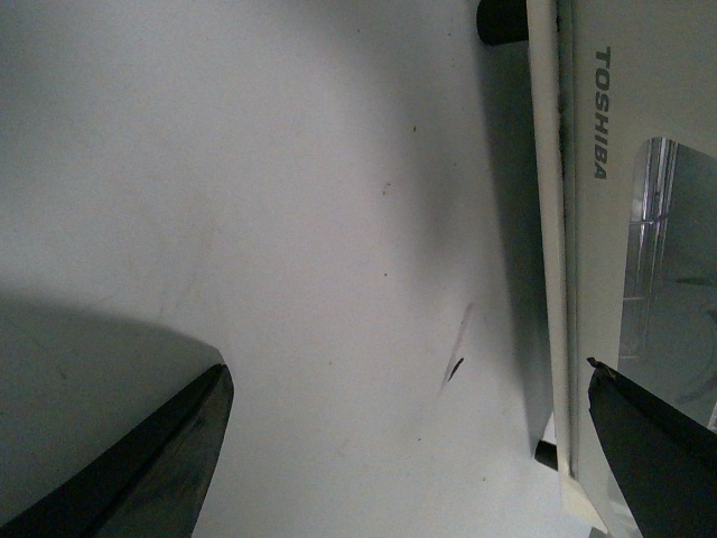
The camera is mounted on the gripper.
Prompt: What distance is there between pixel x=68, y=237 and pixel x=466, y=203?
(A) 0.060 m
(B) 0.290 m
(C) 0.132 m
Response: (C) 0.132 m

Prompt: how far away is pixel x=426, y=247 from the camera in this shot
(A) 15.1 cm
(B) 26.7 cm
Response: (A) 15.1 cm

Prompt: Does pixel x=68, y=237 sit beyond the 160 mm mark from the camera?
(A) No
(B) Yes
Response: (A) No

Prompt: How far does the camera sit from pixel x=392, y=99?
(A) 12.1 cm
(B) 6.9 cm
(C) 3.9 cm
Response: (A) 12.1 cm

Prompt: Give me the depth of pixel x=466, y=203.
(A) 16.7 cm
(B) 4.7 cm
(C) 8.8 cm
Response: (A) 16.7 cm

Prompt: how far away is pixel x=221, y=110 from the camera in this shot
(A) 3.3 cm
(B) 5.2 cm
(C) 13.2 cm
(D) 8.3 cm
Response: (D) 8.3 cm

